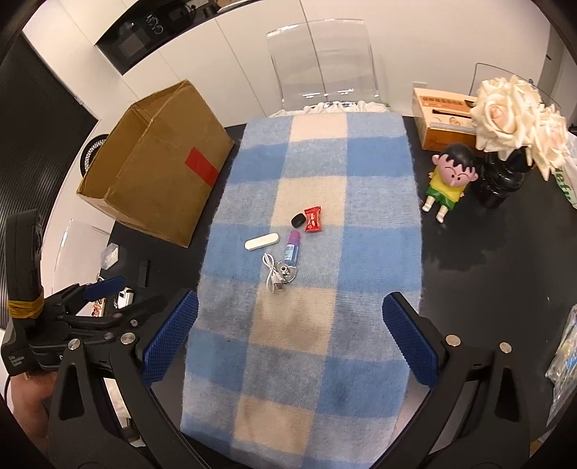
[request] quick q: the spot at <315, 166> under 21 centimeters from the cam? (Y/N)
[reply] N
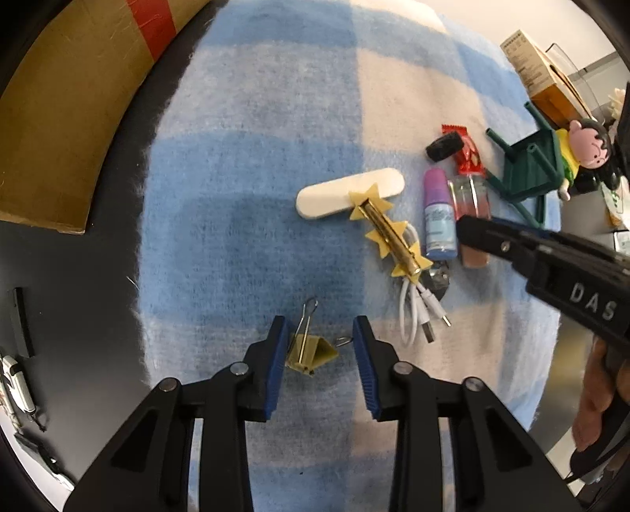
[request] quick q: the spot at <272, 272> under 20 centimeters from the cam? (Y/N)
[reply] Y
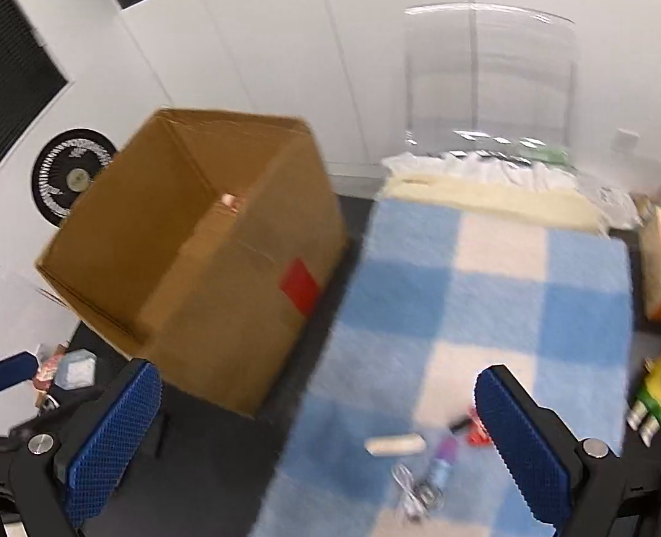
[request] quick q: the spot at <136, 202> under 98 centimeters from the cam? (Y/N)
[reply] Y
